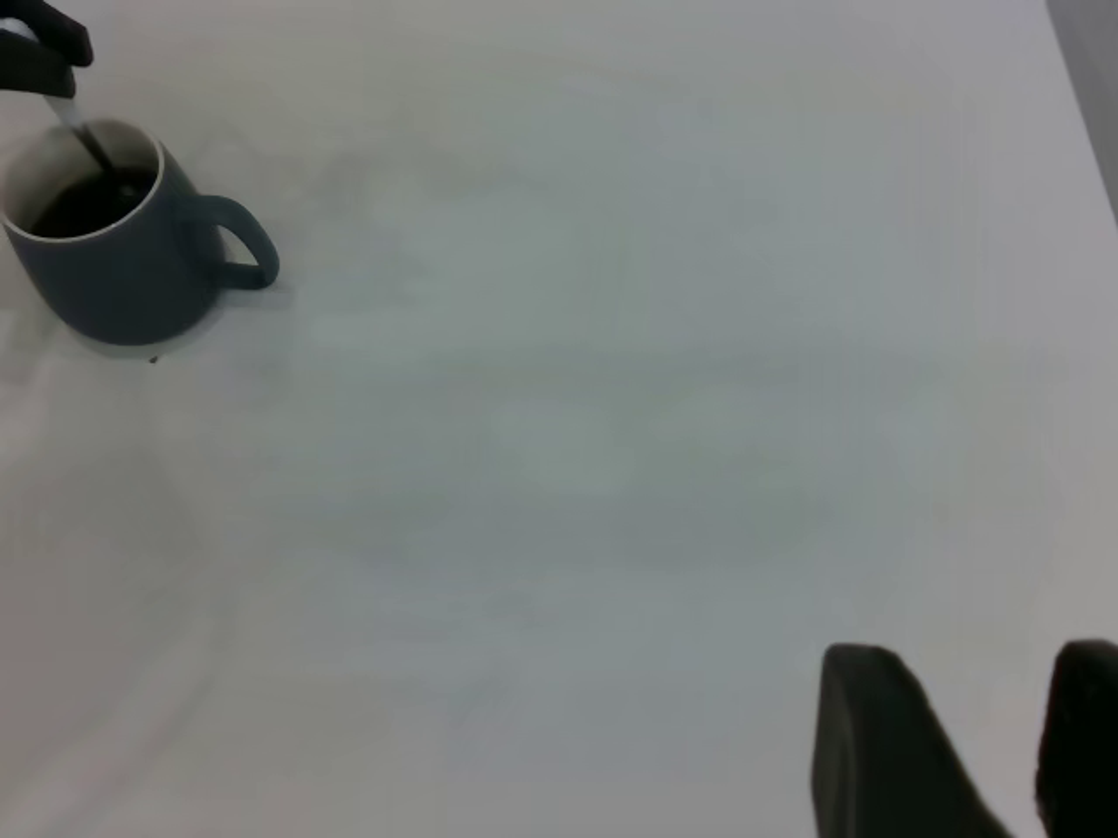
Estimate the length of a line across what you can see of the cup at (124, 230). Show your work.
Actual size ~ 9.1 cm
Edge pixels: (37, 289), (191, 186)
Size in pixels = sqrt((191 - 37)**2 + (289 - 186)**2) = 185 px
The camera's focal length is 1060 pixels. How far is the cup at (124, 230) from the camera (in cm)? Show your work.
Distance = focal length * actual size / size in pixels = 1060 * 9.1 / 185 = 52.1 cm
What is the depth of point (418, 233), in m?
0.601
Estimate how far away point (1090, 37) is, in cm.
77.7
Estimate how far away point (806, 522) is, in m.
0.508
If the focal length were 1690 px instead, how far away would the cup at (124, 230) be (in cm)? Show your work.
Distance = focal length * actual size / size in pixels = 1690 * 9.1 / 185 = 83.1 cm
